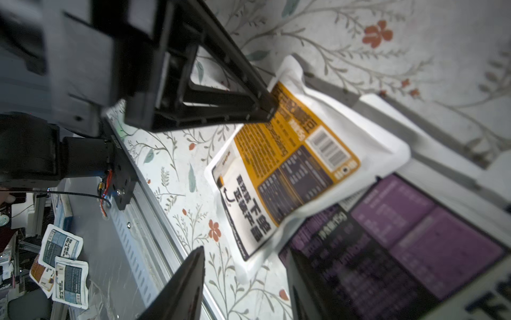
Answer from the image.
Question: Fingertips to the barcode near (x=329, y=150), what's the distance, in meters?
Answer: Approx. 0.071 meters

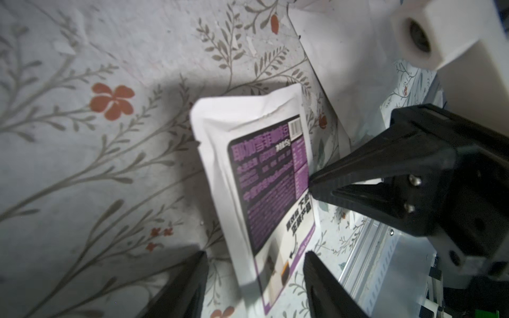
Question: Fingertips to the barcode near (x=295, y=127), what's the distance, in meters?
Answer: Approx. 0.080 meters

